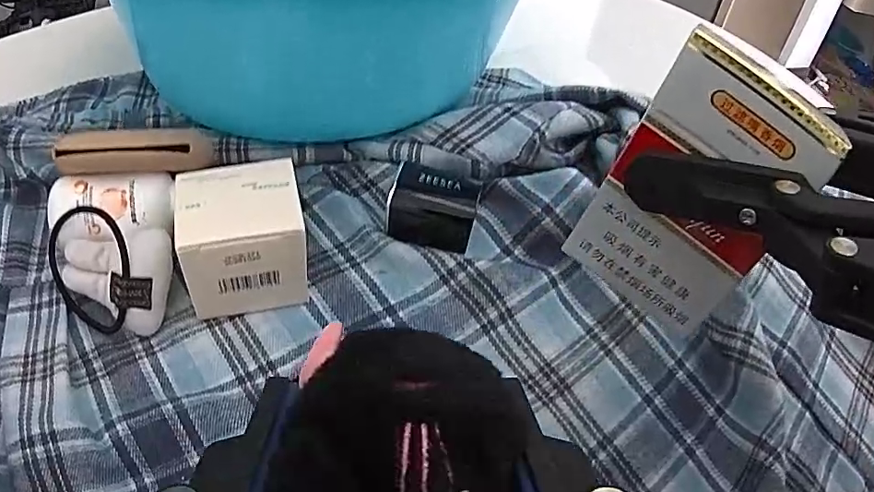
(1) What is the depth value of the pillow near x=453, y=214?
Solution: I don't see the pillow anywhere in the frame.
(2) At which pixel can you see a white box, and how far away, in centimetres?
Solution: x=239, y=237, 20.6 cm
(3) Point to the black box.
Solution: x=434, y=202
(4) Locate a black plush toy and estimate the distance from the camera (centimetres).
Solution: x=404, y=462, 8.5 cm
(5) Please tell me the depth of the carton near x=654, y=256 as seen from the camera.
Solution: Around 16.7 cm
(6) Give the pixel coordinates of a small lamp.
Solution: I can't answer that: there isn't a small lamp in the photo.
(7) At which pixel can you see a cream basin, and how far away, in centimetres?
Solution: I can't spot any cream basin.
